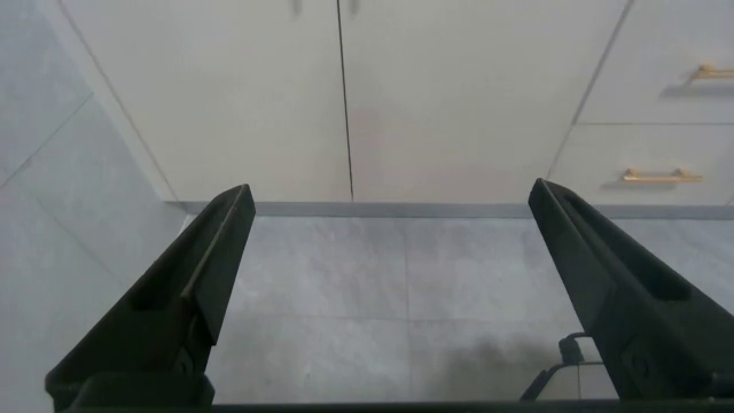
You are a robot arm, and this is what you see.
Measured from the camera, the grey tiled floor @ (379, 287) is 86 cm away.
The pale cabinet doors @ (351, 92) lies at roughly 65 cm from the camera.
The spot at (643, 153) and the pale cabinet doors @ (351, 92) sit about 61 cm from each other.
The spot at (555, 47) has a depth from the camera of 59 cm.
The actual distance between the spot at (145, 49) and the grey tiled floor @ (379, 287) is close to 64 cm.
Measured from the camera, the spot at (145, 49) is 59 cm away.
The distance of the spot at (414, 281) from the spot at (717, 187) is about 72 cm.
